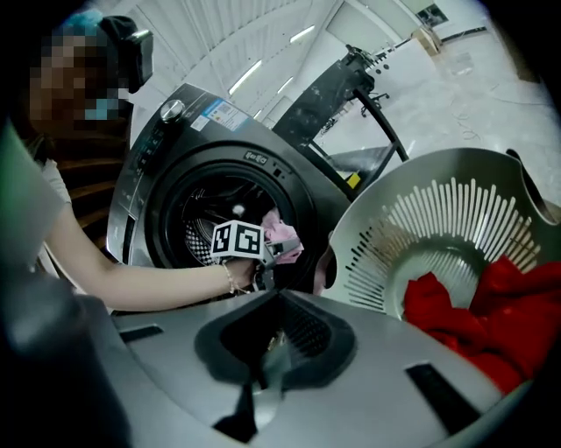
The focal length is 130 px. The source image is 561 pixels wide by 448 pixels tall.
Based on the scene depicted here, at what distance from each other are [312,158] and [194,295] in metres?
0.562

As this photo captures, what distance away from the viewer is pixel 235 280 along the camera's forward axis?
0.230m

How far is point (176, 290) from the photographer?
0.173 metres

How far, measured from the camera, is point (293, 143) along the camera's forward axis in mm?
454

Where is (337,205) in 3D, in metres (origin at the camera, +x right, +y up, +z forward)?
(0.172, 0.060, 0.400)

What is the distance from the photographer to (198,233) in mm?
697

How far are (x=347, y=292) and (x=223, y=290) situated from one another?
0.783 feet

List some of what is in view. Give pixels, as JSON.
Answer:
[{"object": "pale slotted plastic laundry basket", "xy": [438, 219]}]

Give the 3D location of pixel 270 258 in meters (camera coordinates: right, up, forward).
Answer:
(-0.025, -0.069, 0.258)

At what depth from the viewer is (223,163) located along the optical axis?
0.957ft

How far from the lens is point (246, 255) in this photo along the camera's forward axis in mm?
224

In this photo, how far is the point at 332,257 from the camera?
0.270 meters

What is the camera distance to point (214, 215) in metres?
0.715

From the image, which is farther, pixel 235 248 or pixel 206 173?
pixel 206 173

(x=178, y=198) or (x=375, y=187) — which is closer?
(x=375, y=187)

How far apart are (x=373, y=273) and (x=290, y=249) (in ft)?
0.756

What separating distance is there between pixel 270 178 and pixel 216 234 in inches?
7.61

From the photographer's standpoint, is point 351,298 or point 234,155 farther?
point 234,155
